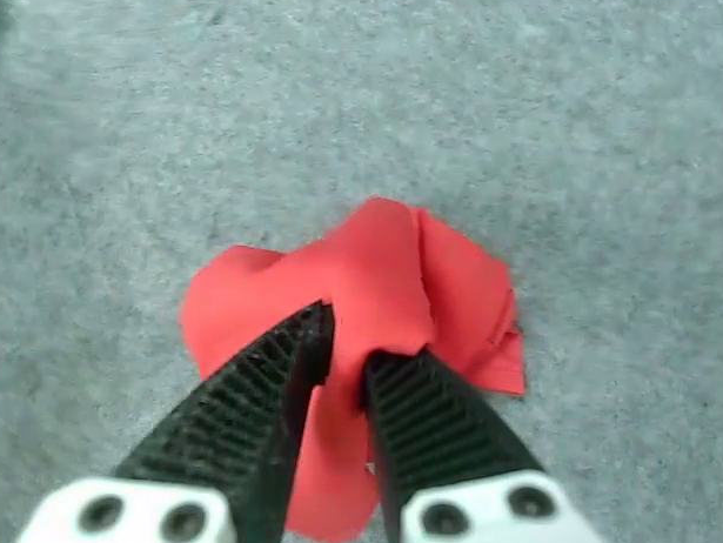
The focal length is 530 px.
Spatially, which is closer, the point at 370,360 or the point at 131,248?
the point at 370,360

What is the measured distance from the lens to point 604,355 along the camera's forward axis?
0.297 meters

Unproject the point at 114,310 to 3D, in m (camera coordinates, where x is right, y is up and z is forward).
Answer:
(-0.138, -0.022, 0.298)

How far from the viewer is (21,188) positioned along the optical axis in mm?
304

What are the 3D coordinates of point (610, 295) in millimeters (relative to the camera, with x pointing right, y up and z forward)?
(138, -13, 299)

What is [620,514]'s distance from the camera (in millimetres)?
291

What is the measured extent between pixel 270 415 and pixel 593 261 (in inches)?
9.91

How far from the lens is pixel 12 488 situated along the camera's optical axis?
0.291 metres

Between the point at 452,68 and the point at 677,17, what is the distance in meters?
0.135

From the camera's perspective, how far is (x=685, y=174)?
0.305 m

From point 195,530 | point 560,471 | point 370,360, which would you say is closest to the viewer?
point 195,530

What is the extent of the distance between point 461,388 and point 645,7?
0.308 m

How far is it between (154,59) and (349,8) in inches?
4.65

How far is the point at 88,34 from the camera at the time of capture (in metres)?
0.311

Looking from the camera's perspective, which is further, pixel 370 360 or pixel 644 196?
pixel 644 196

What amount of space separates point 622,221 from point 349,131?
16.2 cm

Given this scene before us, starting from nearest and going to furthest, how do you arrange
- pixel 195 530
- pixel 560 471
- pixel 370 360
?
pixel 195 530, pixel 370 360, pixel 560 471

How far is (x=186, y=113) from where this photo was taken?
1.006 ft

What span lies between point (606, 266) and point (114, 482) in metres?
0.283

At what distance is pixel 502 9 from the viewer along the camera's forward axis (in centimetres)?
31.1

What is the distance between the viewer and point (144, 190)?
0.994 ft

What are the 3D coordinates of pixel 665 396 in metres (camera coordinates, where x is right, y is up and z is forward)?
(0.165, -0.068, 0.295)

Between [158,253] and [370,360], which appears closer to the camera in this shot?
[370,360]
